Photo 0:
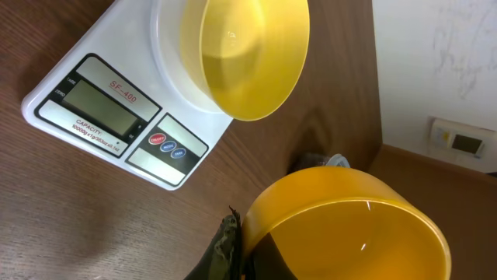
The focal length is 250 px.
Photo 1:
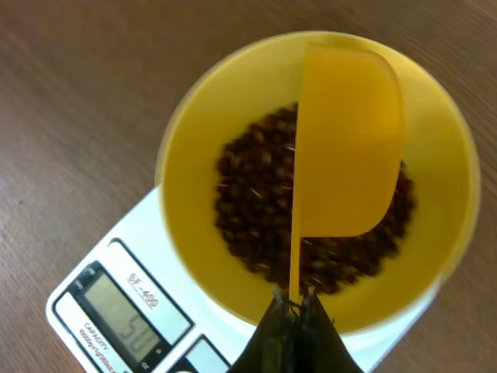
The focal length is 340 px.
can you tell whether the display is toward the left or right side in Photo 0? Left.
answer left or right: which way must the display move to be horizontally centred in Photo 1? Right.
